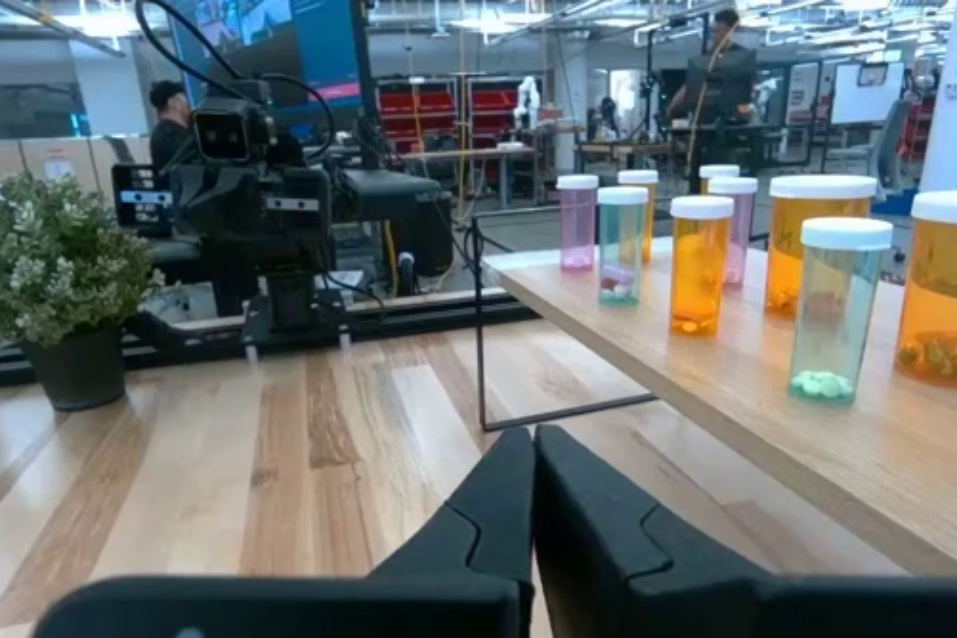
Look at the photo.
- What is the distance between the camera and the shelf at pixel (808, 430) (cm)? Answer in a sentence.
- The camera is separated from the shelf by 21 cm.
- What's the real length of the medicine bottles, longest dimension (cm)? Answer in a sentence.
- From one end to the other, the medicine bottles are roughly 7 cm.
